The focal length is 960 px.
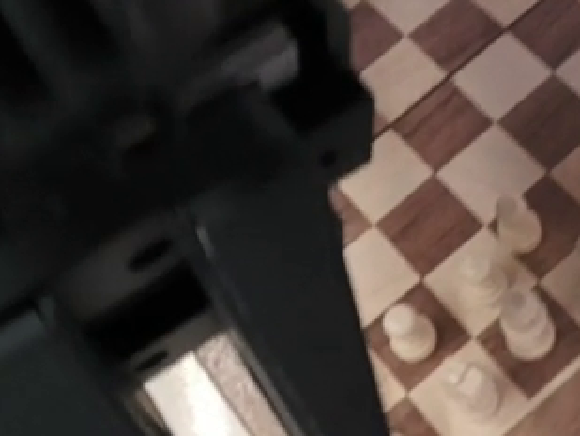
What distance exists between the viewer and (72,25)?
5.7 centimetres

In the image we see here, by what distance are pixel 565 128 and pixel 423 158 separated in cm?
5.5

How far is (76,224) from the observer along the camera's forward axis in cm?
13.2

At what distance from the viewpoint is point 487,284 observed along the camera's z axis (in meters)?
0.32

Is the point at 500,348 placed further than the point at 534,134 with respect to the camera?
No

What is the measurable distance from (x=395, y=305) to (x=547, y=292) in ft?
0.18

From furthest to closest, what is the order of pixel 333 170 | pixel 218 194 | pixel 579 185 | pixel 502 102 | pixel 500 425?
pixel 502 102 → pixel 579 185 → pixel 500 425 → pixel 333 170 → pixel 218 194

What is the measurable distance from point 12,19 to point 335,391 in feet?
0.29

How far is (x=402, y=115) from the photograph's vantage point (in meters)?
0.38

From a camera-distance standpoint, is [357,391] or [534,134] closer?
[357,391]

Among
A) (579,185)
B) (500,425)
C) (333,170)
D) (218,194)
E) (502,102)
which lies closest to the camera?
(218,194)

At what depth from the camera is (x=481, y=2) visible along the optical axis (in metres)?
0.38

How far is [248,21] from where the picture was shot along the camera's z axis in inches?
5.66

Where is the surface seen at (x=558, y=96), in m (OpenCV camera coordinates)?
(0.102, -0.046, 0.353)

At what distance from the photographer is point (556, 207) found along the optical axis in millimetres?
337

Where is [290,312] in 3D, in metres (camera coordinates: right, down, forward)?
(0.000, 0.013, 0.133)

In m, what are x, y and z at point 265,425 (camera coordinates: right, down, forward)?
(-0.009, 0.075, 0.345)

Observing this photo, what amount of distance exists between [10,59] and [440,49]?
1.099 feet

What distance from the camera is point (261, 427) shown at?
345 millimetres

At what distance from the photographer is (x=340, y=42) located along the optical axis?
14.9 cm

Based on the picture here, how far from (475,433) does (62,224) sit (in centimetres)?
22.0

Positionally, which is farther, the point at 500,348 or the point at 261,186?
the point at 500,348

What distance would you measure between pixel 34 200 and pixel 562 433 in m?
0.23
